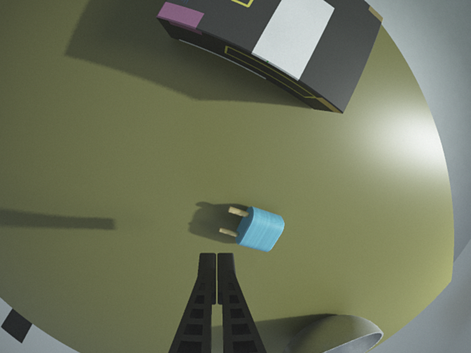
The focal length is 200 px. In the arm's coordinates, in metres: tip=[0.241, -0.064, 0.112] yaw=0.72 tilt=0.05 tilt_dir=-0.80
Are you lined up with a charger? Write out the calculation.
Charger: pixel (256, 228)
Spot straight below the gripper: (216, 221)
Offset right in the image ≈ 0.029 m
Offset up in the image ≈ 0.005 m (measured parallel to the ground, though from here the point appears below the landing spot)
Image right, in the arm's axes = (cos(yaw), sin(yaw)) = (cos(0.72), sin(0.72)) = (0.752, 0.659)
Image up, in the arm's axes = (-sin(yaw), cos(yaw)) = (-0.659, 0.752)
Move = offset right × image right + offset up × image up = 0.029 × (0.752, 0.659) + 0.005 × (-0.659, 0.752) = (0.019, 0.023) m
New position = tip + move = (0.241, -0.064) + (0.019, 0.023) = (0.260, -0.041) m
Length of the move = √(0.019² + 0.023²) = 0.030 m
Lined up (within 0.02 m)? 0.030 ≥ 0.02, so no
